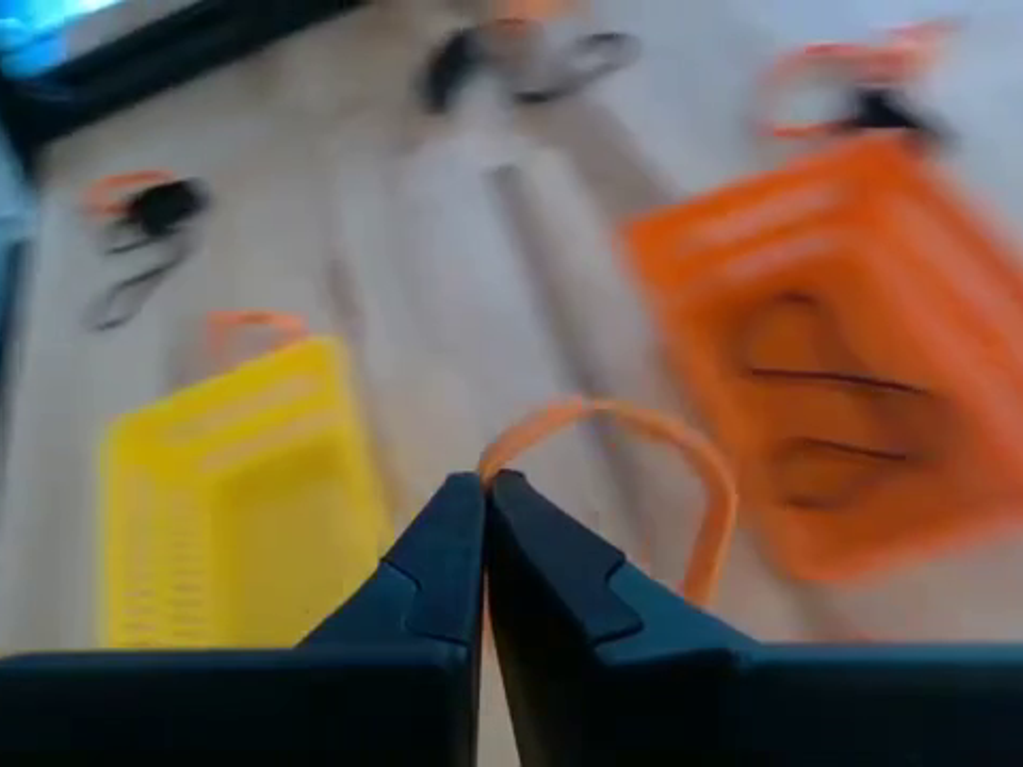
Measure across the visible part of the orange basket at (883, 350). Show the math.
Actual span ≈ 15.0 cm
Opposite edges: (805, 158), (954, 544)
Span in pixels = √((954 - 805)² + (544 - 158)²) = 414 px
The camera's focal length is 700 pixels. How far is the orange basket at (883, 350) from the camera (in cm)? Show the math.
Depth = focal length × actual span / span in pixels = 700 × 15.0 / 414 = 25.4 cm
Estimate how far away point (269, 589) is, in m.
0.301
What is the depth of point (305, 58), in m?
0.504
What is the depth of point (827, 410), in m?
0.271
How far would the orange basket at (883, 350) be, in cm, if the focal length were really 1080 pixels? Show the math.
Depth = focal length × actual span / span in pixels = 1080 × 15.0 / 414 = 39.1 cm
